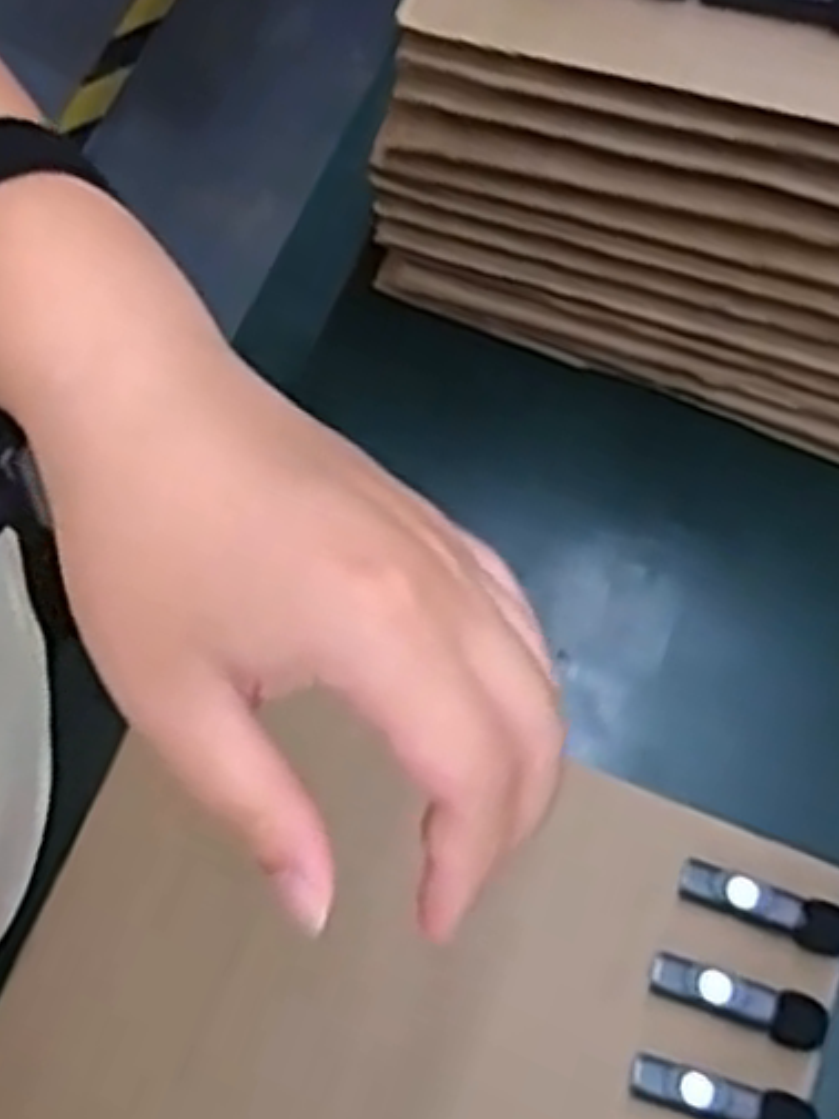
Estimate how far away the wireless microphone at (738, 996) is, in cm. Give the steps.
Edge pixels: (648, 972), (827, 1031)
Actual size parallel to the image plane ≈ 7.1 cm
Size in pixels = √((827 − 648)² + (1031 − 972)²) = 188 px
Focal length ≈ 1440 px
Distance = focal length × actual size ÷ size in pixels = 1440 × 7.1 ÷ 188 = 54.4 cm
